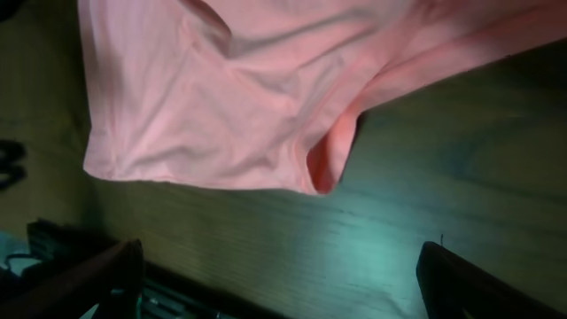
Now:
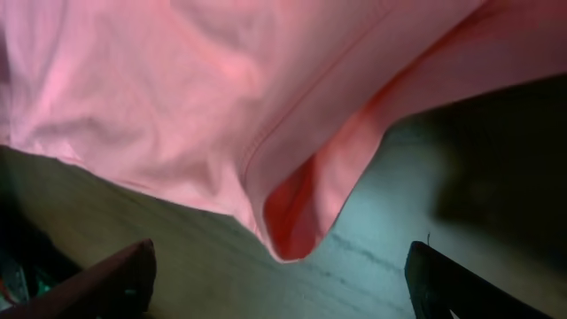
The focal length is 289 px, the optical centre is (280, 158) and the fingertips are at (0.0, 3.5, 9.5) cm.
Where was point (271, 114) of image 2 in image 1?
[303, 122]
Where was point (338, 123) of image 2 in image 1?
[336, 121]
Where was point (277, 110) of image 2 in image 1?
[306, 119]
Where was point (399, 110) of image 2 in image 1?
[363, 107]
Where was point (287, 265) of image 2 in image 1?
[321, 199]
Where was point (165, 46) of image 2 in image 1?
[237, 96]
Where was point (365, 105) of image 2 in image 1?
[346, 108]
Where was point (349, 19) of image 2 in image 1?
[335, 74]
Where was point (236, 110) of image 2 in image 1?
[282, 124]
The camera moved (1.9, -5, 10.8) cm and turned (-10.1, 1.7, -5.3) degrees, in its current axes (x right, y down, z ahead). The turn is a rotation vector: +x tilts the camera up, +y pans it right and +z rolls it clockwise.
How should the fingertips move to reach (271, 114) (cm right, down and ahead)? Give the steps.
In image 1: (303, 122)
Lens distortion: small
Without the rotation = (303, 122) rotated by (10.1, -1.7, 5.3) degrees = (301, 71)
Parallax in y = 71 - 114 = -43 px
Pixels from centre = 71 - 158 = -87 px
Depth = (focal length * move down - pixels from centre * move ahead) / parallax = (289 * (-5) - (-87) * 10.8) / (-43) = (-1445 - (-939.6)) / (-43) = -505.4 / (-43) = 11.8 cm
Right of the camera = (x - centre x) * depth / focal length = (271 - 280) * 11.8 / 289 = -0.4 cm
Down from the camera = (y - centre y) * depth / focal length = (114 - 158) * 11.8 / 289 = -1.8 cm
From the fingertips = (right, down, depth) - fingertips = (-0.4, -1.8, 11.8) - (0.0, 3.5, 9.5) = (-0.4, -5.3, 2.3) cm
Would the fingertips close on that exact spot? no
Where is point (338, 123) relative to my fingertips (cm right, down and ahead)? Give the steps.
In image 1: (336, 121)
Lens distortion: small
Without the rotation = (336, 121) rotated by (10.1, -1.7, 5.3) degrees = (335, 73)
Parallax in y = 73 - 123 = -50 px
Pixels from centre = 73 - 158 = -85 px
Depth = (focal length * move down - pixels from centre * move ahead) / parallax = (289 * (-5) - (-85) * 10.8) / (-50) = (-1445 - (-918)) / (-50) = -527 / (-50) = 10.5 cm
Right of the camera = (x - centre x) * depth / focal length = (338 - 280) * 10.5 / 289 = 2.1 cm
Down from the camera = (y - centre y) * depth / focal length = (123 - 158) * 10.5 / 289 = -1.3 cm
From the fingertips = (right, down, depth) - fingertips = (2.1, -1.3, 10.5) - (0.0, 3.5, 9.5) = (2.1, -4.8, 1.0) cm
Would the fingertips close on that exact spot? no
